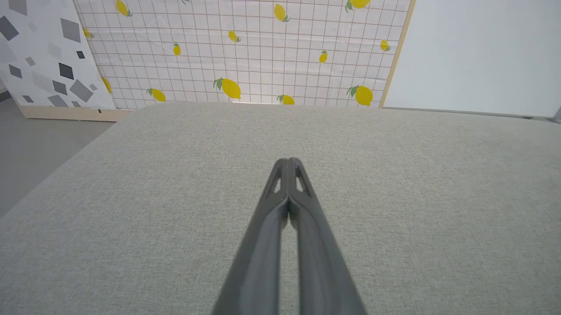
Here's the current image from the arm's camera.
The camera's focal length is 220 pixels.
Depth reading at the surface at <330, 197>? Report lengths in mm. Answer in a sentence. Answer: Its depth is about 234 millimeters.
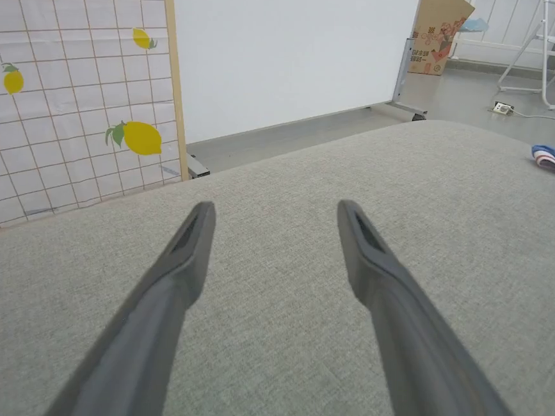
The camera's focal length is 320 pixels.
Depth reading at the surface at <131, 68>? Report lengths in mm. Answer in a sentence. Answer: Its depth is about 555 millimeters.
